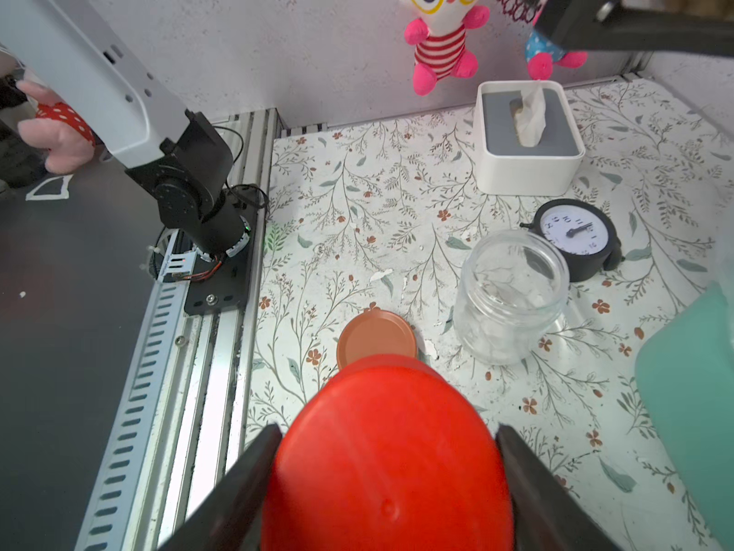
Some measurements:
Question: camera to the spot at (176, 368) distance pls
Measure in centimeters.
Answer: 34.7 cm

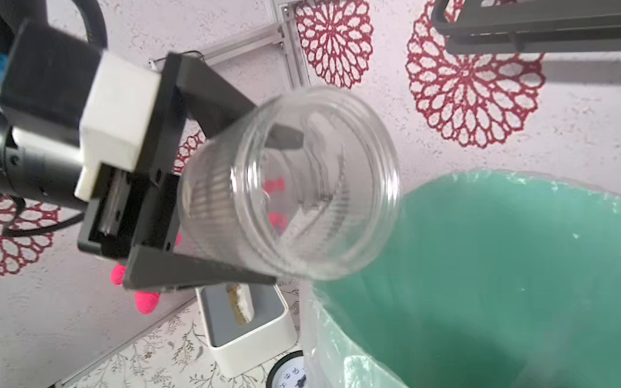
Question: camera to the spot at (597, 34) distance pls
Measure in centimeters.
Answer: 35.0 cm

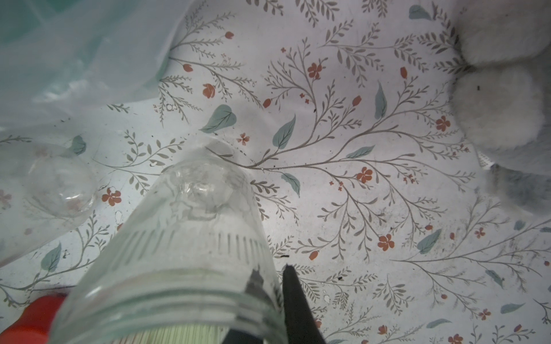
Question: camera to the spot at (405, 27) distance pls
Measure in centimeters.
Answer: 17.6 cm

